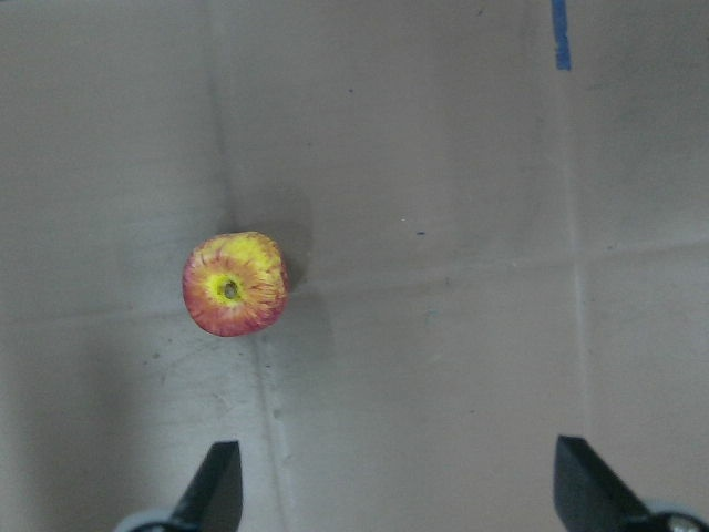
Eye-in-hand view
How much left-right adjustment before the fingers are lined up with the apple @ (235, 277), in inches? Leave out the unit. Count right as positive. -3.4
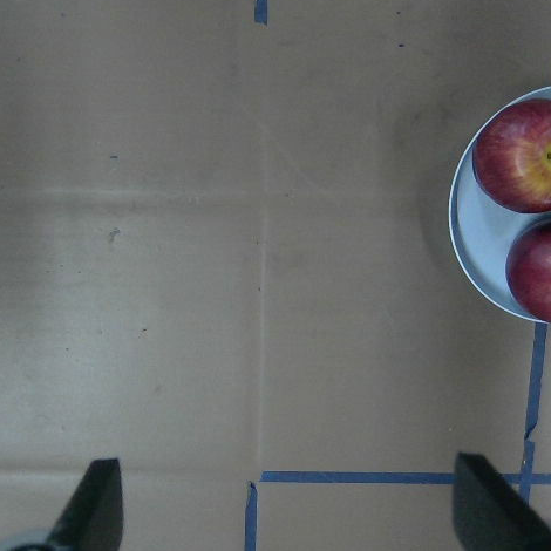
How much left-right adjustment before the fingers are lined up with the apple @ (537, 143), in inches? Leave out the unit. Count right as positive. +7.2
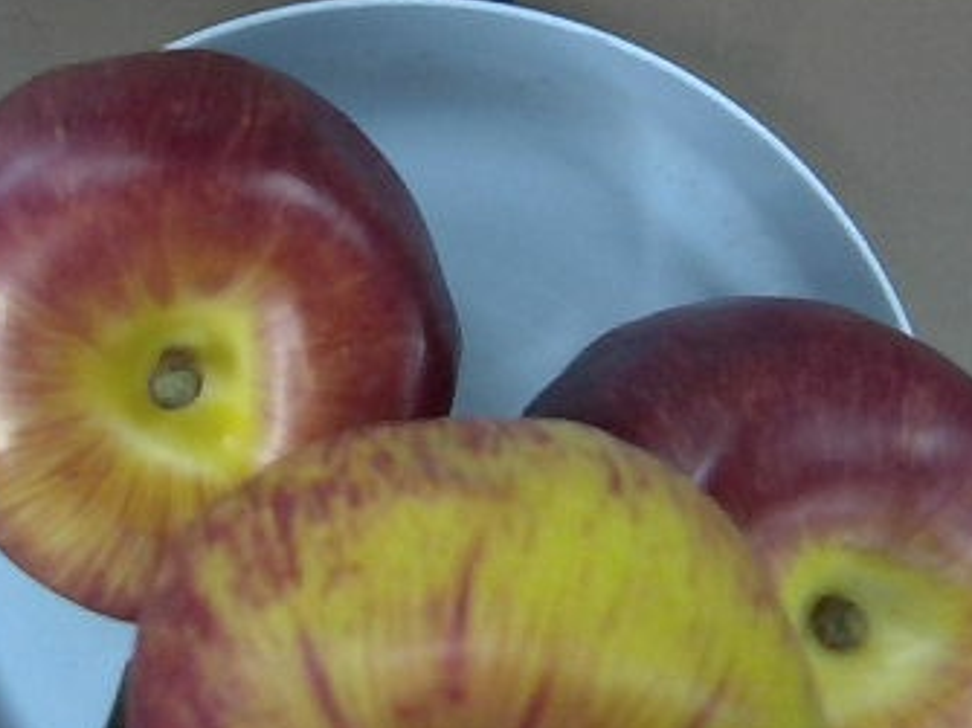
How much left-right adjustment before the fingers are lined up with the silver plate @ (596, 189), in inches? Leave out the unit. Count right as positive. +1.3
